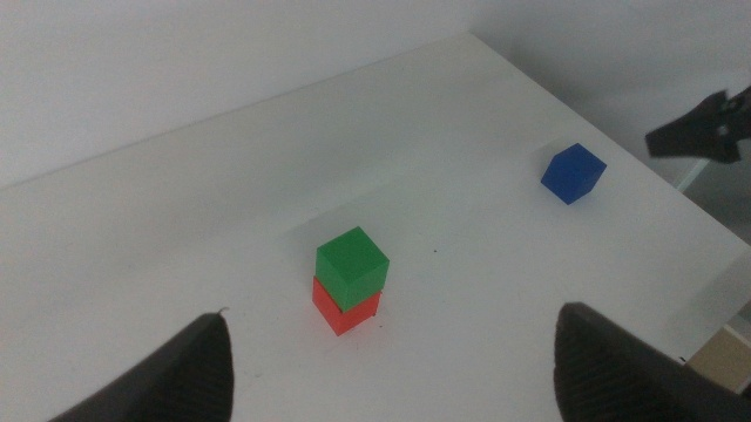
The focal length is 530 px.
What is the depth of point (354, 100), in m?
0.80
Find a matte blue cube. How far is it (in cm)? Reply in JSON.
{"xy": [575, 170], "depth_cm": 67.3}
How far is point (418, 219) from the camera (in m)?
0.66
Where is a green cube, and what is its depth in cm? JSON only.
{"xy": [350, 259], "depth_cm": 48.8}
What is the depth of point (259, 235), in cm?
62.5
